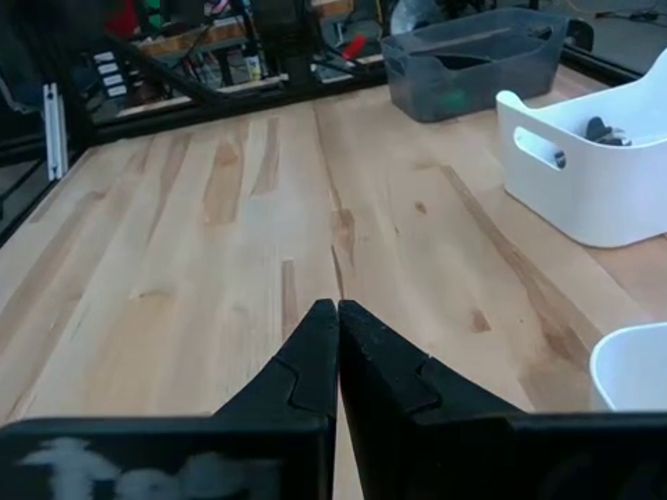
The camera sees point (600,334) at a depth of 270 millimetres.
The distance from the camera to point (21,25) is 616 millimetres.
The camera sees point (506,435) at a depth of 37 millimetres.
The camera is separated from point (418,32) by 613 millimetres.
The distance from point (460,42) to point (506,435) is 684 millimetres.
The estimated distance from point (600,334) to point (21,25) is 788 millimetres.
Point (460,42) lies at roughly 631 millimetres from the camera.
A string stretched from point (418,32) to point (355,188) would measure 292 millimetres.
